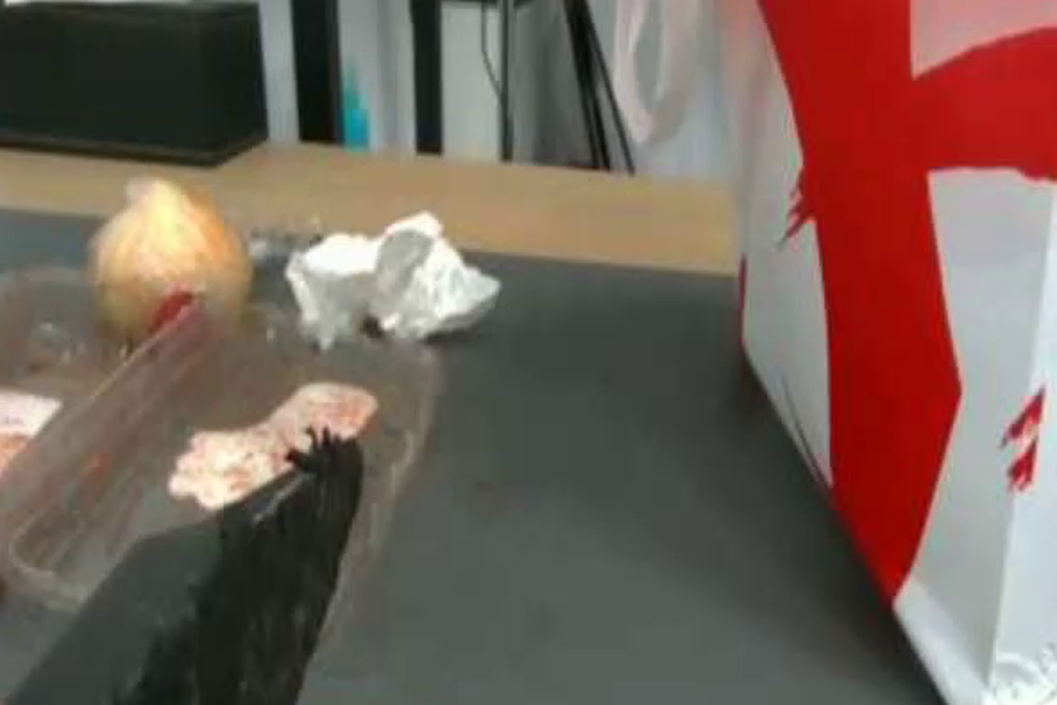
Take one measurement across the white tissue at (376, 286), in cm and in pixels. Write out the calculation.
True size ≈ 9.1 cm
Endpoints: (297, 306), (467, 265)
Size in the image = √((467 − 297)² + (306 − 265)²) = 175 px
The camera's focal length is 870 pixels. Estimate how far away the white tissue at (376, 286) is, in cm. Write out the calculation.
Depth = focal length × true size ÷ size in the image = 870 × 9.1 ÷ 175 = 45.2 cm
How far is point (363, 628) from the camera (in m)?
0.294
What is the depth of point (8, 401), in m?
0.372
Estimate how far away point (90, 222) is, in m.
0.606
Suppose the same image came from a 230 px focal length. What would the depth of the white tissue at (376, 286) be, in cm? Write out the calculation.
Depth = focal length × true size ÷ size in the image = 230 × 9.1 ÷ 175 = 12.0 cm
